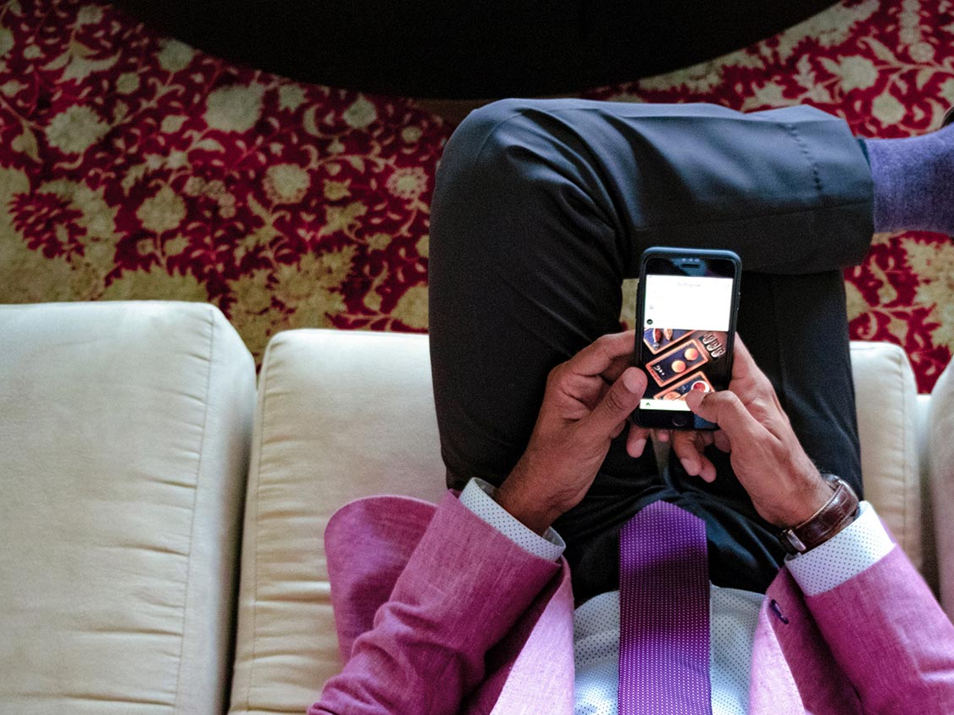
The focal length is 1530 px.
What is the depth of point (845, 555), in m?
1.17
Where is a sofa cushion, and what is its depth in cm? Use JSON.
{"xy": [391, 451], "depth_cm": 135.3}
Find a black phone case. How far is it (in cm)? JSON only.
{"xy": [646, 354], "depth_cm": 114.7}
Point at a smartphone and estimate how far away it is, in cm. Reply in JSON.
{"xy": [684, 331], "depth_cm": 114.7}
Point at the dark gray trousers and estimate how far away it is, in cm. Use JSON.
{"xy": [575, 257], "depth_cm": 117.2}
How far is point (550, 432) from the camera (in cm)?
118.2
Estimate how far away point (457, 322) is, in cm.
118.1
